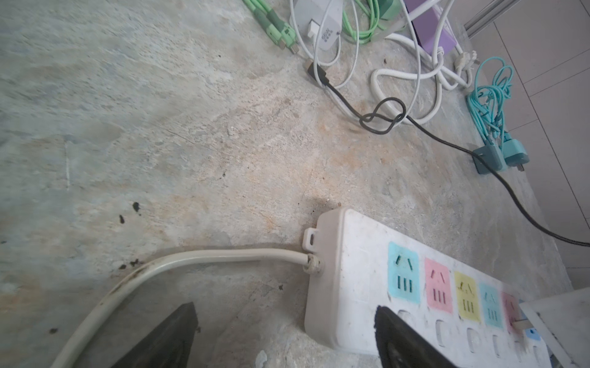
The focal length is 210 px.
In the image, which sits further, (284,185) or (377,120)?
(377,120)

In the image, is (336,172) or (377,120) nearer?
(336,172)

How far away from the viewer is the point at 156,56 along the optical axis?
0.135 metres

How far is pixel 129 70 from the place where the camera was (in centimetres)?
12.5

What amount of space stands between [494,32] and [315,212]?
0.834 metres

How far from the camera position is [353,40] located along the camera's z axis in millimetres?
264

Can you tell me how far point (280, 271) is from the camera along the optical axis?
0.447 ft

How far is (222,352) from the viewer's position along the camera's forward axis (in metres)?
0.109

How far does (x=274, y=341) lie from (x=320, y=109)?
0.591ft

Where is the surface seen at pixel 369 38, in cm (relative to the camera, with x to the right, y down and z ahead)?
(11.4, -19.8, 27.7)

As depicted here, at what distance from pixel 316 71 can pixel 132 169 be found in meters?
0.174

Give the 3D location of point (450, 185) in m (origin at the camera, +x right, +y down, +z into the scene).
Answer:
(0.229, -0.013, 0.285)

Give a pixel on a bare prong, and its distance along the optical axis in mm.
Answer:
(521,325), 208 mm

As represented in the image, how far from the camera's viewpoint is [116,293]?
9.0 centimetres

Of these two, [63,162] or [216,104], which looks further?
[216,104]

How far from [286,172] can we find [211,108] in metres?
0.068

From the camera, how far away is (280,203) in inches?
5.89

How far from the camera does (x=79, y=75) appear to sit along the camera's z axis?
0.367ft
